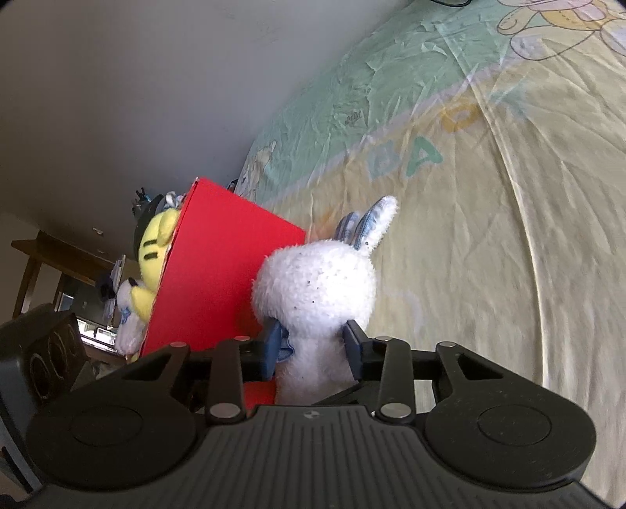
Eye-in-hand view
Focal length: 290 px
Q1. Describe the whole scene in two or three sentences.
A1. A black gripper is at a white fluffy toy with long ears, next to a red box and a pale printed sheet. A yellow plush toy shows behind the box, with more of the room beyond it. The view is tilted, with a plain pale surface filling the upper left.

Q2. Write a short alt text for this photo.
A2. A black gripper with a fluffy white long-eared toy between its jaws, beside a red box and a pastel printed sheet.

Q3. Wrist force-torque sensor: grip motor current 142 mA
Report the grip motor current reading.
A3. The grip motor current is 142 mA.

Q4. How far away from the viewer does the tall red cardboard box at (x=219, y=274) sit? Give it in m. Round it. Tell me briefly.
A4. 0.24 m, roughly.

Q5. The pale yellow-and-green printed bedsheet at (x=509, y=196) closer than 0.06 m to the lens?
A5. No

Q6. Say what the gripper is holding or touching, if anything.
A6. The gripper has its jaws around a white fluffy toy with long ears.

